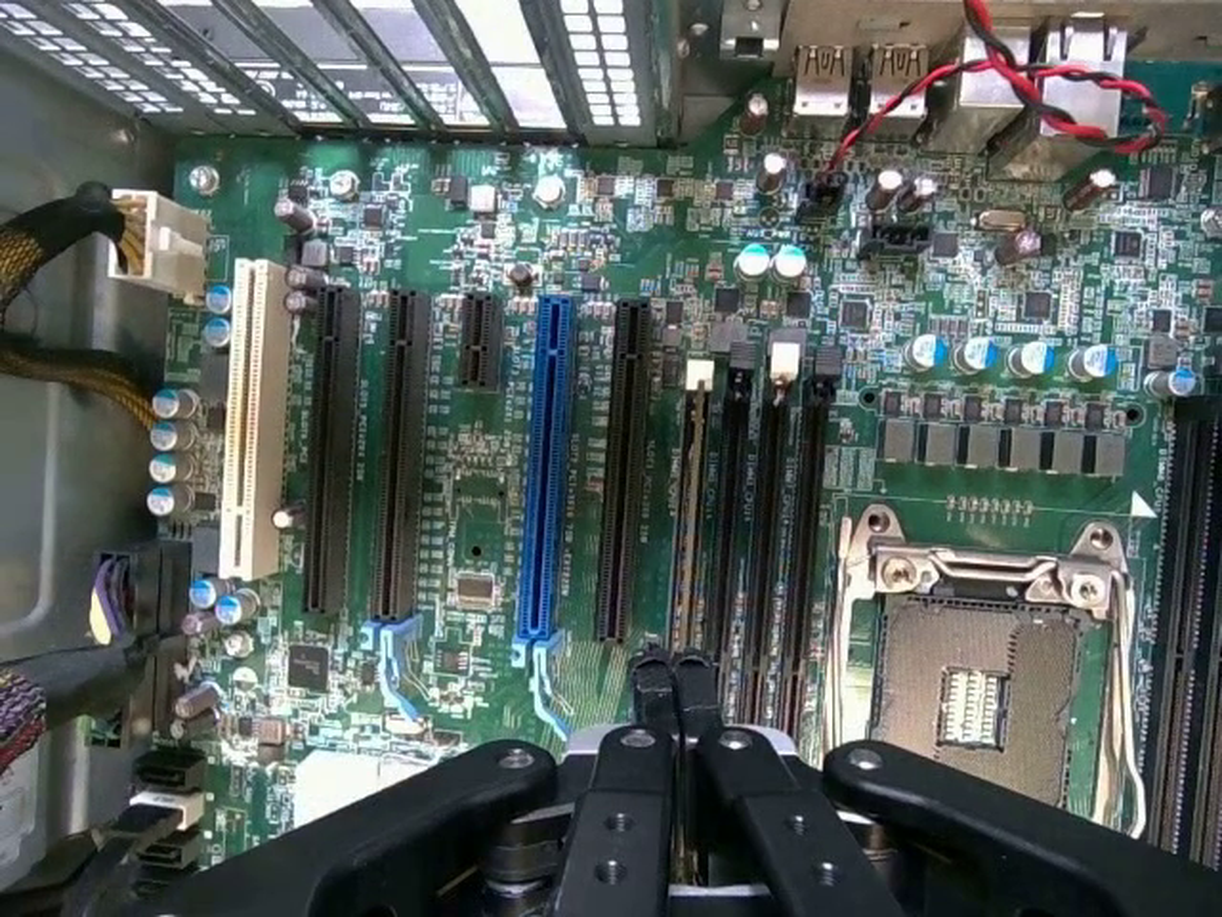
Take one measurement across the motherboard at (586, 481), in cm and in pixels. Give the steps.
Physical span ≈ 27.2 cm
Endpoints: (151, 496), (1170, 463)
Apparent span = √((1170 − 151)² + (496 − 463)²) = 1020 px
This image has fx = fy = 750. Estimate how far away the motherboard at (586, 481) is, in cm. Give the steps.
Depth = focal length × physical span ÷ apparent span = 750 × 27.2 ÷ 1020 = 20.0 cm
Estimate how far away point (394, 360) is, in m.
0.198
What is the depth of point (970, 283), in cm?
19.4
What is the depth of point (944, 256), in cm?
19.4
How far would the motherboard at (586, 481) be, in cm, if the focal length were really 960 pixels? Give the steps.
Depth = focal length × physical span ÷ apparent span = 960 × 27.2 ÷ 1020 = 25.6 cm
